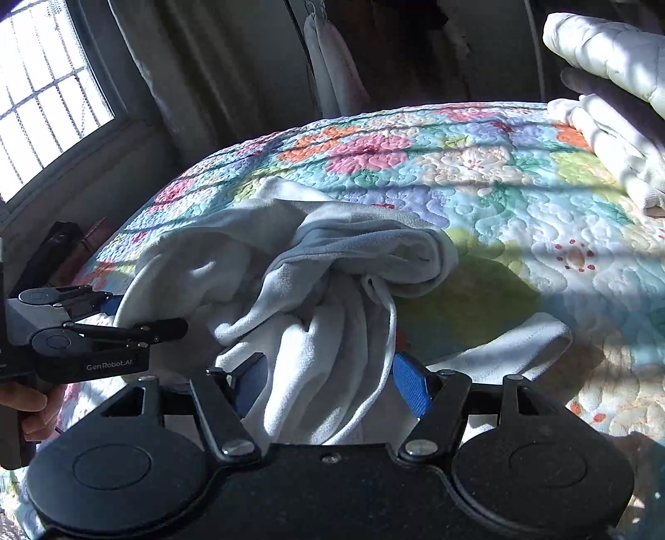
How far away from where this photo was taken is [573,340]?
6.67 inches

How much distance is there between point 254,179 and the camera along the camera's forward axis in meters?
0.578

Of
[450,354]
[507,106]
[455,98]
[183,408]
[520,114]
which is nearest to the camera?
[183,408]

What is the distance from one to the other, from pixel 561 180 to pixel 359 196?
0.268m

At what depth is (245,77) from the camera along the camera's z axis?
1.100 m

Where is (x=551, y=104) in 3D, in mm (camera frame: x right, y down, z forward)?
(448, -372, 418)

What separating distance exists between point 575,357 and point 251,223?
0.269m

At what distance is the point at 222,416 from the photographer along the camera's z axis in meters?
0.068

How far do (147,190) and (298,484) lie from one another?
1.361 m

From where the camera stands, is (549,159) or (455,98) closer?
(549,159)

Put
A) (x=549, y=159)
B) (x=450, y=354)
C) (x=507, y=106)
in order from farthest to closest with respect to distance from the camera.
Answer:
(x=507, y=106), (x=549, y=159), (x=450, y=354)

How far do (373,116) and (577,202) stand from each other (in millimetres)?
522

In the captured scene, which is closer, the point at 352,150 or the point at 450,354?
the point at 450,354

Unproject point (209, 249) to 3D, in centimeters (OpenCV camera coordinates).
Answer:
(-9.3, -3.1, 23.0)

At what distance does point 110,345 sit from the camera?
0.541 ft

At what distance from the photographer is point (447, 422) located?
0.211 ft

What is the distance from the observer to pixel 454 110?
21.55 inches

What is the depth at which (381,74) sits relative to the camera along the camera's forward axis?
2.637 feet

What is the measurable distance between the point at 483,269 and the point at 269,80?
1310 mm

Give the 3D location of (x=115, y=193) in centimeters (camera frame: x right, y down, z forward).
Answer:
(-84.2, -37.9, 97.3)

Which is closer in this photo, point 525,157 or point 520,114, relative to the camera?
point 525,157

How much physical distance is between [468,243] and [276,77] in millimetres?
1257

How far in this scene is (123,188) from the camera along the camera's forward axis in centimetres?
99.9
